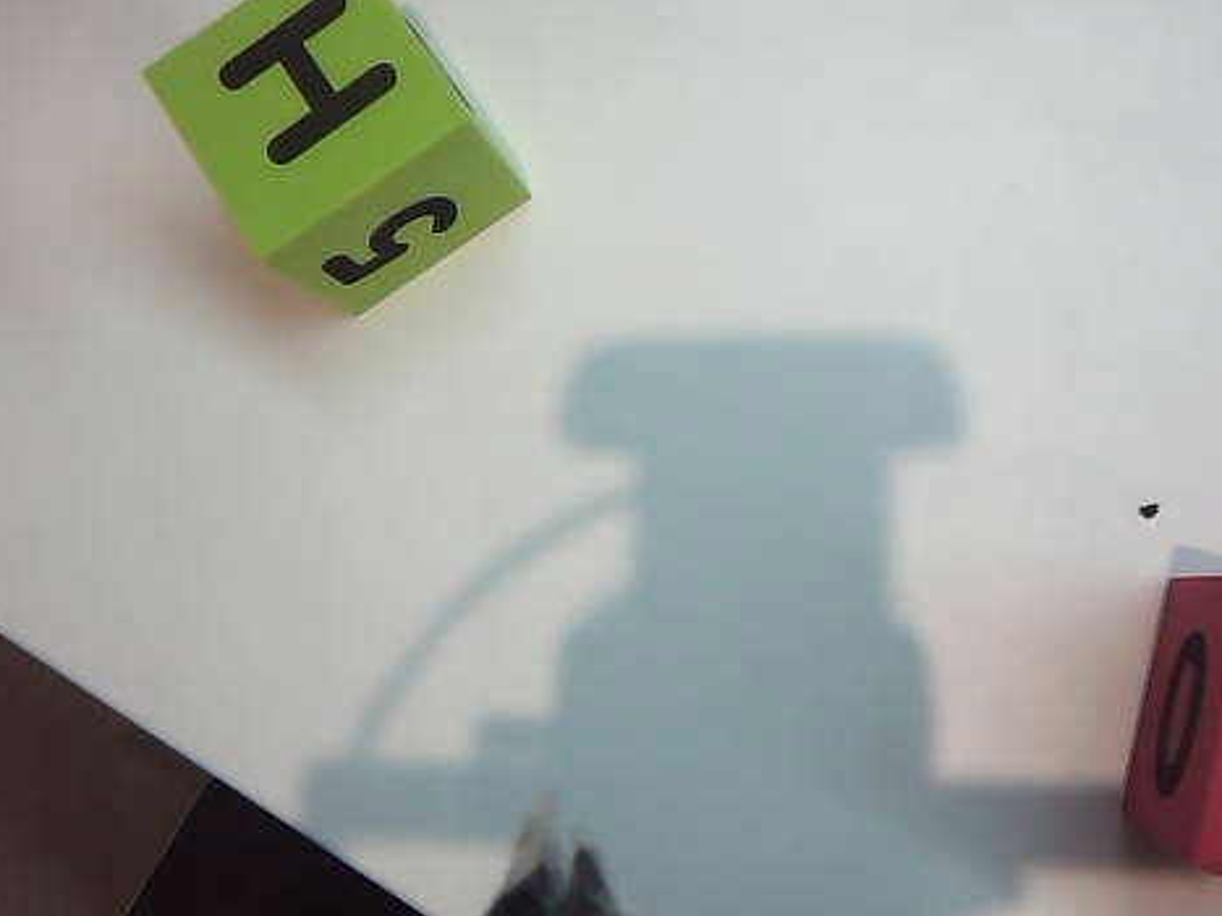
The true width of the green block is 5 centimeters.
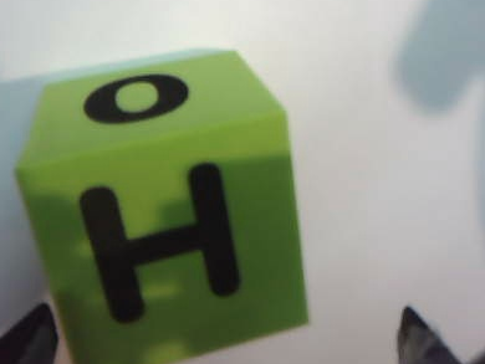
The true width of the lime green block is 5 centimeters.
